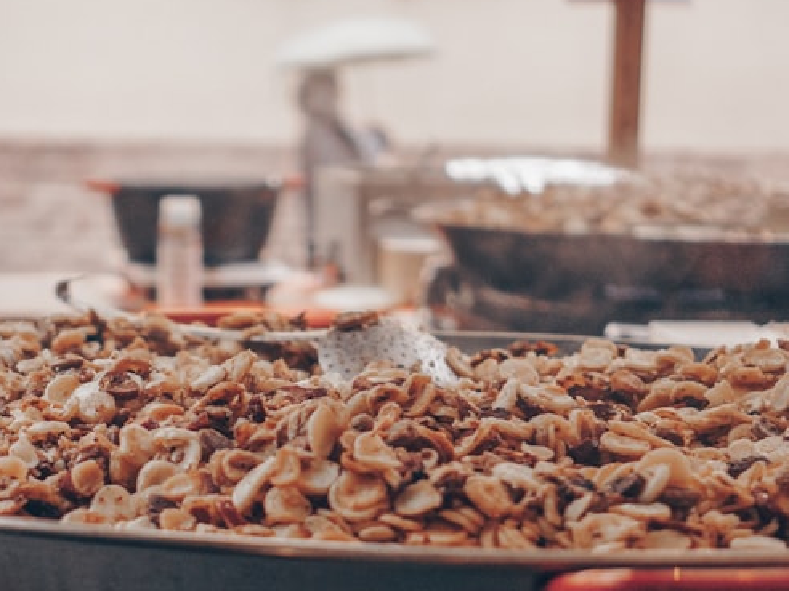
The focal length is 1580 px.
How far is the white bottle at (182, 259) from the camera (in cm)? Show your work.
Edges: (179, 195), (179, 308)
Physical size across the view ≈ 25.0 cm
Apparent size = 308 - 195 = 113 px
Distance from the camera = focal length · physical size / apparent size = 1580 · 25.0 / 113 = 349.6 cm
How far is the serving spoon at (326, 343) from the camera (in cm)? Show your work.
Edges: (61, 302), (446, 350)
Physical size across the view ≈ 32.8 cm
Apparent size = √((446 - 61)² + (350 - 302)²) = 388 px
Distance from the camera = focal length · physical size / apparent size = 1580 · 32.8 / 388 = 133.6 cm
